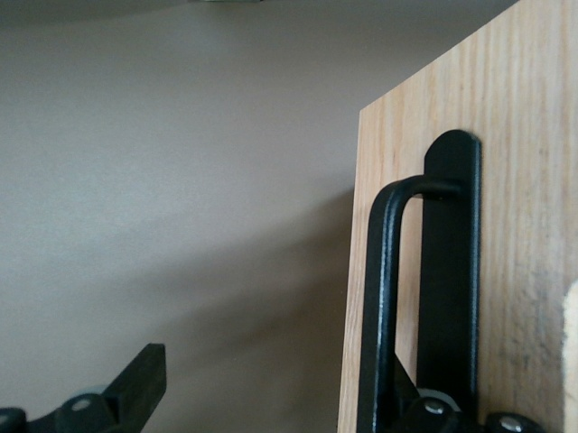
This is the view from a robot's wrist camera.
What is the direct line distance between the surface at column 199, row 316 and the surface at column 119, row 17? Answer in a sentence. The surface at column 119, row 17 lies at a distance from the surface at column 199, row 316 of about 0.295 metres.
Find the distance between the surface at column 175, row 328 and the camera. Answer in a sentence. The camera is separated from the surface at column 175, row 328 by 0.335 metres.
Depth estimate for the surface at column 418, row 308, please. Answer in a sentence. The estimated depth of the surface at column 418, row 308 from the camera is 0.154 metres.
What's the camera's distance to the surface at column 405, row 164? Answer in a sentence. The picture puts the surface at column 405, row 164 at a depth of 0.179 metres.
Which is nearer to us in this shot, the surface at column 303, row 258 or the surface at column 382, row 244? Answer in a sentence. Measured from the camera, the closer of the surface at column 303, row 258 and the surface at column 382, row 244 is the surface at column 382, row 244.
What's the camera's distance to the surface at column 119, row 17? Answer in a sentence. From the viewpoint of this photo, the surface at column 119, row 17 is 0.329 metres away.
depth of the surface at column 199, row 316
Answer in a sentence. Seen from the camera, the surface at column 199, row 316 lies at a depth of 0.343 metres.
Straight-line distance, the surface at column 303, row 258 to the surface at column 175, row 328? Answer in a sentence. The real-world distance between the surface at column 303, row 258 and the surface at column 175, row 328 is approximately 0.147 metres.
